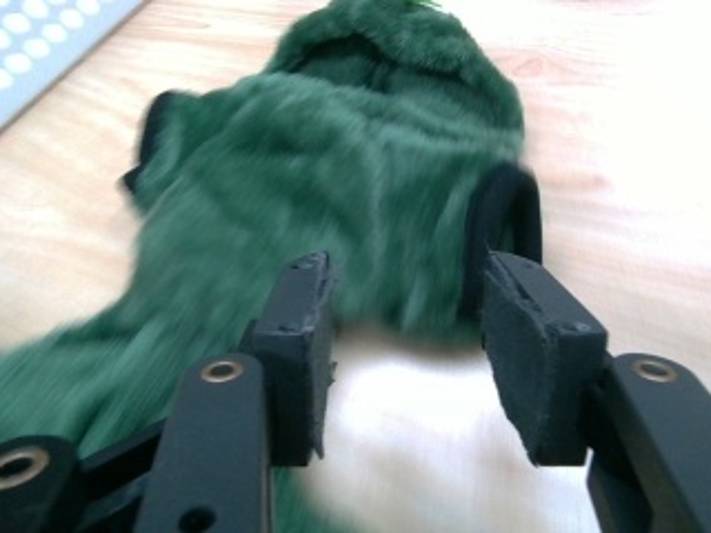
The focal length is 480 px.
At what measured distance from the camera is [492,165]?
6.35 inches

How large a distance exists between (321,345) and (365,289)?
0.078m

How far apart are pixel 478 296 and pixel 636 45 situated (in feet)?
0.516

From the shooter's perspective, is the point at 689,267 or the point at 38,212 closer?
the point at 689,267

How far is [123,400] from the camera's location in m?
0.153

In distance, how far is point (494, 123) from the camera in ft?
0.619

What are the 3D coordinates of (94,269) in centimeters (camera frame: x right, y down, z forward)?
(-11.3, 0.1, 21.2)

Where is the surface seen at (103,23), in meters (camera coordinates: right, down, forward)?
(-0.167, -0.162, 0.324)

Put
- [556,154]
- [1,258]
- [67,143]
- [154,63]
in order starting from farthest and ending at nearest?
[154,63] → [67,143] → [1,258] → [556,154]

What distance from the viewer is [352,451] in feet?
0.472

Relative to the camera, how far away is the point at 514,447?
0.134m

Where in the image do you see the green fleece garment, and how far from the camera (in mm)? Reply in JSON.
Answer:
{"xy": [345, 176], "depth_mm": 168}

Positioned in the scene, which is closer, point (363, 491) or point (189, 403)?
point (189, 403)

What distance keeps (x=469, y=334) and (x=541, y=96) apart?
0.118 metres

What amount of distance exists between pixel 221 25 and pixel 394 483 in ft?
0.949

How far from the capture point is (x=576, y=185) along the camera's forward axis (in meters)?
0.177

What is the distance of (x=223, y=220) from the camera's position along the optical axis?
17.8 cm

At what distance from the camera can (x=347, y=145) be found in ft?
0.558
